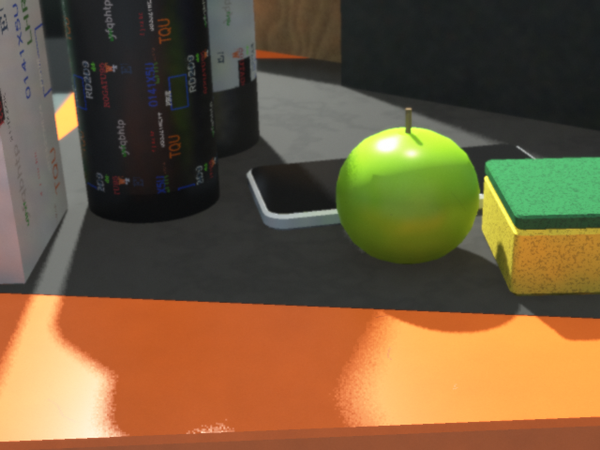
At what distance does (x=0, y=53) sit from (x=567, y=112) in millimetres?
353

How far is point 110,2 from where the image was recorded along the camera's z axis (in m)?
0.390

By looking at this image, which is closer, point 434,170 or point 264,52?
point 434,170

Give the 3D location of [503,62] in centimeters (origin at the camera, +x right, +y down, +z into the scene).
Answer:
(13.2, -10.6, 57.5)

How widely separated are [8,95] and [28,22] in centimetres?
4.9

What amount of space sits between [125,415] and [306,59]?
0.519 metres

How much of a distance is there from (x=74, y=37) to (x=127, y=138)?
0.168 ft

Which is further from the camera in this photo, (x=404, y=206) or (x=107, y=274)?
(x=107, y=274)

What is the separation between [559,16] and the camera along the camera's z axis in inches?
21.28

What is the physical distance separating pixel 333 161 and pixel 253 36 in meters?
0.098

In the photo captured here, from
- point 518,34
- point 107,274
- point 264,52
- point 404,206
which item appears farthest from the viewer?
point 264,52

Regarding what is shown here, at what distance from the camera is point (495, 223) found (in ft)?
1.233

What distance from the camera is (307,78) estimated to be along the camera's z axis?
69.5 cm

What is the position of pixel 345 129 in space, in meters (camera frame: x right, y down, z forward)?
(0.029, -0.061, 0.565)

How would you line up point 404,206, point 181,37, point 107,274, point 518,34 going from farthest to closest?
point 518,34 → point 181,37 → point 107,274 → point 404,206

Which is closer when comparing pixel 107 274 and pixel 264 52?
pixel 107 274

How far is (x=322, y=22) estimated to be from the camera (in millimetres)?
688

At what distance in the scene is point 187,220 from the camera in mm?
433

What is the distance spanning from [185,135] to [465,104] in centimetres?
25.0

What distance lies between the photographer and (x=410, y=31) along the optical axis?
61.4cm

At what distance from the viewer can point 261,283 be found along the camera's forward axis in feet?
1.206

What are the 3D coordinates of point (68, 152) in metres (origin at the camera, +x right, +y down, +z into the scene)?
(-0.141, -0.044, 0.539)

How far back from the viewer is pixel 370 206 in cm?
35.4
